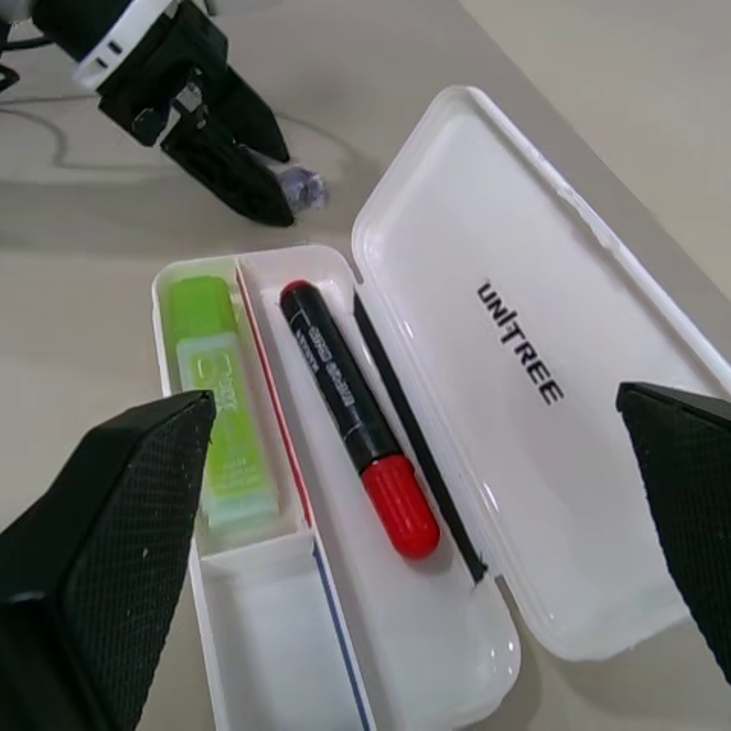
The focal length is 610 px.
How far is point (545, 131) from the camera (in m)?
0.404
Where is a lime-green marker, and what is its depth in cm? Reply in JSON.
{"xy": [238, 495], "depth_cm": 19.5}
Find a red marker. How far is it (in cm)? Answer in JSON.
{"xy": [395, 491], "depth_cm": 20.1}
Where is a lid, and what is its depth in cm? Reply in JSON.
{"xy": [512, 311], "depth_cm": 20.0}
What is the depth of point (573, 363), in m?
0.178
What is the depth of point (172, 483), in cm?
8.3
